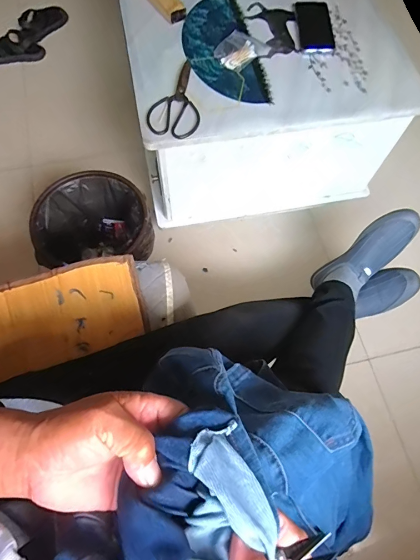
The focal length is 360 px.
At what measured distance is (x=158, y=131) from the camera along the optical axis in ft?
2.231

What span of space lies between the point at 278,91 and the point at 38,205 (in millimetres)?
551

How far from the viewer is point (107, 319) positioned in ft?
1.819

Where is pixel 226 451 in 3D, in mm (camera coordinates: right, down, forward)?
(13, 135, 278)

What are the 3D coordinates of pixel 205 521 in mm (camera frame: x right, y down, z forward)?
(-3, 176, 257)

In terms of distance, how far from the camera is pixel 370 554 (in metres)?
0.803

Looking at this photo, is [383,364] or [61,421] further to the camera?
[383,364]

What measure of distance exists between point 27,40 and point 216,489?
159.6cm

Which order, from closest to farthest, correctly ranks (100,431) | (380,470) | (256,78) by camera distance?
(100,431), (256,78), (380,470)

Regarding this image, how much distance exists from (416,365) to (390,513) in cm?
36.8

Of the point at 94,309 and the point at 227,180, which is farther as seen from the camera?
the point at 227,180

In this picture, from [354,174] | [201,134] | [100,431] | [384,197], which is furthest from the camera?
[384,197]

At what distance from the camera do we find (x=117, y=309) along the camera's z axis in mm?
556

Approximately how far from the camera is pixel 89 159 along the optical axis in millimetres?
1167

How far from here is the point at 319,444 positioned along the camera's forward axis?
0.336m

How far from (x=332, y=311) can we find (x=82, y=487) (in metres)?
0.550

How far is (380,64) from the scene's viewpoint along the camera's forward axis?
2.572 feet

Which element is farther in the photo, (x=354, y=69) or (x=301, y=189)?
(x=301, y=189)

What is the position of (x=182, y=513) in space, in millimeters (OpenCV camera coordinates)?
(-20, 172, 259)

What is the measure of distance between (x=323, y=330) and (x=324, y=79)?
0.524 metres

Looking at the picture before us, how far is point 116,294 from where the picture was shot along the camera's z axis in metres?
0.555

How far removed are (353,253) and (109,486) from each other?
696mm

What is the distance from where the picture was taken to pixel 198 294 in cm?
102.2
